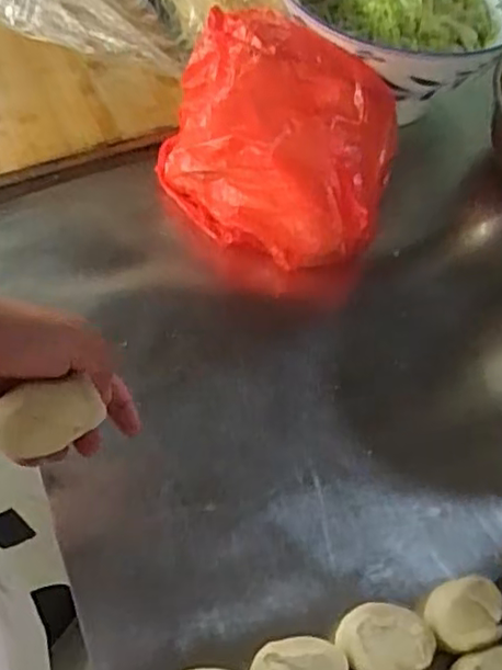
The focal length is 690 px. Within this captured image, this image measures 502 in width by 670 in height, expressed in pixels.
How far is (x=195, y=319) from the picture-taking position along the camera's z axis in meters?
0.712

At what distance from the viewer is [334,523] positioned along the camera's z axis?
1.977ft

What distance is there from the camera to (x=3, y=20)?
2.848ft

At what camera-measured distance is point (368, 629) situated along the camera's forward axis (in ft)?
1.711

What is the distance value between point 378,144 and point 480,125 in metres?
0.307

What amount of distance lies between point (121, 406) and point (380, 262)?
527mm

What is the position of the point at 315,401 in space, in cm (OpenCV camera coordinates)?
(6.2, 6.5, 66.7)

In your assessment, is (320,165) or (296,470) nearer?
(296,470)

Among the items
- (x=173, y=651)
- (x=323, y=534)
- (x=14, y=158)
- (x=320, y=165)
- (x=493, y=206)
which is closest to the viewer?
(x=173, y=651)

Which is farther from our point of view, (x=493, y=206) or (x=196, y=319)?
(x=493, y=206)

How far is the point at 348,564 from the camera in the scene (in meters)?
0.585

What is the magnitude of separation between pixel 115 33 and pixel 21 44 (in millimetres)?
123

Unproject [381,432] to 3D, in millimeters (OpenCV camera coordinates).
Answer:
(156, 116, 825)

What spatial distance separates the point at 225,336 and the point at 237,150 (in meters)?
0.187

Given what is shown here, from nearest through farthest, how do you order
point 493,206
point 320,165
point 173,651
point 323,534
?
point 173,651 < point 323,534 < point 320,165 < point 493,206

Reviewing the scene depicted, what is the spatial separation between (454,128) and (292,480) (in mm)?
572

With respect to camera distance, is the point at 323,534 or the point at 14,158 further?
the point at 14,158

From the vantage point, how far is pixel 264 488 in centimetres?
61.2

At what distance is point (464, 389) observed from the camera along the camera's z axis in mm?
785

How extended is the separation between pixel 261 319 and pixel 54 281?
22.3 cm

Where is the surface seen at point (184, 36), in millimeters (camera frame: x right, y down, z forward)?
(-86, -384, 887)

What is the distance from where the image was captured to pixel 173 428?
0.634 m

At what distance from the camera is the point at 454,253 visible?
914mm
